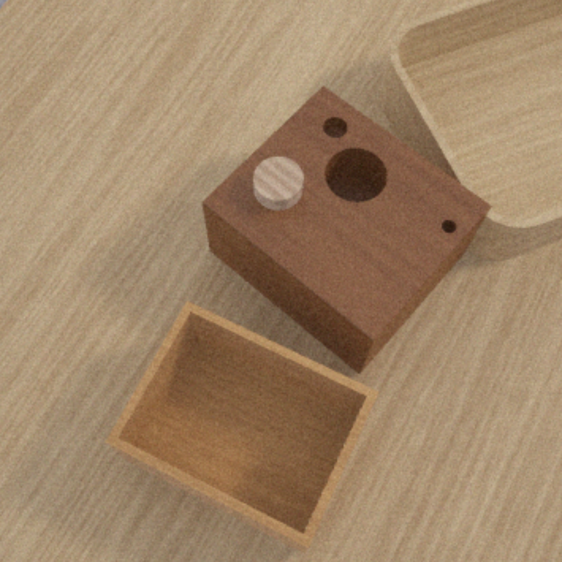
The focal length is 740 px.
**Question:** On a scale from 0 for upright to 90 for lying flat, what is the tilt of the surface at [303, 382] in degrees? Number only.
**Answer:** 1

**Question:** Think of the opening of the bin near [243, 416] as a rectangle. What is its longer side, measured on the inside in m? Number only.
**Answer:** 0.12

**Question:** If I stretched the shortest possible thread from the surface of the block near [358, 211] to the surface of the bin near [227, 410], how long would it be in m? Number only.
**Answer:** 0.02

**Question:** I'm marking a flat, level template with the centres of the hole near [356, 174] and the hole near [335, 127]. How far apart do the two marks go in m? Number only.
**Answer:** 0.04

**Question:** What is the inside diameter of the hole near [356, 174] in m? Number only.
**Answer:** 0.04

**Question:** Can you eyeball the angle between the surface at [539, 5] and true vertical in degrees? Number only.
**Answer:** 0

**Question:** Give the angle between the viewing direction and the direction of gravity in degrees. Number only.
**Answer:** 23

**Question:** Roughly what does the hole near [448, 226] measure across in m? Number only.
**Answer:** 0.01

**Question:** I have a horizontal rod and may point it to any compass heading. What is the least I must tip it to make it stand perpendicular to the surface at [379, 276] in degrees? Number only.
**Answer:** 90

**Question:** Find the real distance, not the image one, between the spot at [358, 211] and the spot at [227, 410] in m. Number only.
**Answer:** 0.16

